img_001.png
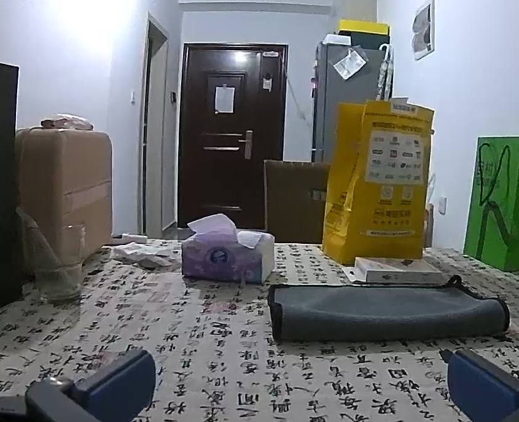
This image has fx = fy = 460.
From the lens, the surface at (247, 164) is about 5.03 meters away.
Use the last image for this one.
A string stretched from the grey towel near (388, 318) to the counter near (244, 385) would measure 0.20 meters.
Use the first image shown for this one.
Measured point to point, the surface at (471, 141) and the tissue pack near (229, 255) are 1.60 meters apart.
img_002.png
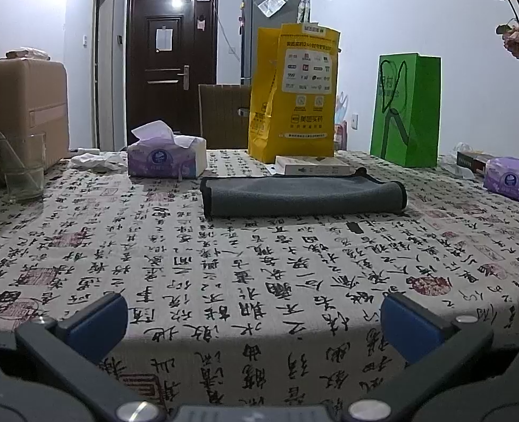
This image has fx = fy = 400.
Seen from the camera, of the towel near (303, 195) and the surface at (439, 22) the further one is the surface at (439, 22).
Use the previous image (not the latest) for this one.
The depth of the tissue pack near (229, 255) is 0.70 meters.
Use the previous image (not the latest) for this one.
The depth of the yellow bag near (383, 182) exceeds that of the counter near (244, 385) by 0.41 meters.
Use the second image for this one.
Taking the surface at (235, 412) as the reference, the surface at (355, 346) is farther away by 0.23 meters.
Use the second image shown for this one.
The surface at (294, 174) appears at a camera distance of 0.75 meters.
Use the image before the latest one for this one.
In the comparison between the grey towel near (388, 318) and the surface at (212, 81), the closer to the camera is the grey towel near (388, 318).
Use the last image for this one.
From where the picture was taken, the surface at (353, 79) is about 2.27 meters away.
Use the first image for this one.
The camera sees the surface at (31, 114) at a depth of 2.91 meters.
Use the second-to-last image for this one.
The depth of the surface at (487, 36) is 1.67 meters.
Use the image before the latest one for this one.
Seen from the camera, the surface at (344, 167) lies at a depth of 0.87 meters.
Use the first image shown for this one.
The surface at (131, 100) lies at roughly 3.46 meters from the camera.
